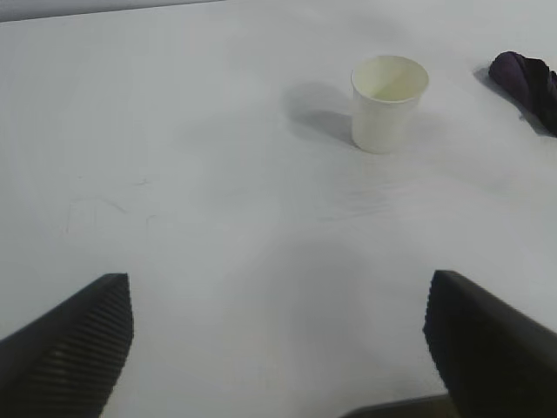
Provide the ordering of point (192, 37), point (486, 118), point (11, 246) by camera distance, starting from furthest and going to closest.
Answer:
point (192, 37)
point (486, 118)
point (11, 246)

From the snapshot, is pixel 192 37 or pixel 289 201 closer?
pixel 289 201

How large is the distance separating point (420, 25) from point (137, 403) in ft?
1.941

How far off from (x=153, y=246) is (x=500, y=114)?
16.59 inches

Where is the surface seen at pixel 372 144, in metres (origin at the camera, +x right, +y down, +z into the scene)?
(0.097, -0.058, 0.492)

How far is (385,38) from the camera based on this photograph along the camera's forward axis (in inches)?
24.84

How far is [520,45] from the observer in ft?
2.014

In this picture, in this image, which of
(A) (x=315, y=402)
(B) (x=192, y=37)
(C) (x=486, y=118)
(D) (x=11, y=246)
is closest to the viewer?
(A) (x=315, y=402)

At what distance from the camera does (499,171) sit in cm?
48.2

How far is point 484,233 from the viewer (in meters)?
0.435

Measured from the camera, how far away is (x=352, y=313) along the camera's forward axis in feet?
1.277

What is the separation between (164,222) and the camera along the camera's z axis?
0.449 m

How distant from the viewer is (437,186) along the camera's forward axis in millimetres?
472

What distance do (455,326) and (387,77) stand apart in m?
0.416

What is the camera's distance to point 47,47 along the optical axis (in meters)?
0.626

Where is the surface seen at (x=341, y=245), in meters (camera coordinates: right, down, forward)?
(0.055, 0.046, 0.431)

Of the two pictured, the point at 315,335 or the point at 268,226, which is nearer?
the point at 315,335

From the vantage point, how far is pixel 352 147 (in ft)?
1.667

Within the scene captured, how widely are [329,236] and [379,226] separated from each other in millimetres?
51

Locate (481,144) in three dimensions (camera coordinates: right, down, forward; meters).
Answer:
(0.221, -0.059, 0.506)

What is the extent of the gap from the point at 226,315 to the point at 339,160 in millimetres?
210

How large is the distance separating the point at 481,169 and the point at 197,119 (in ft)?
1.069
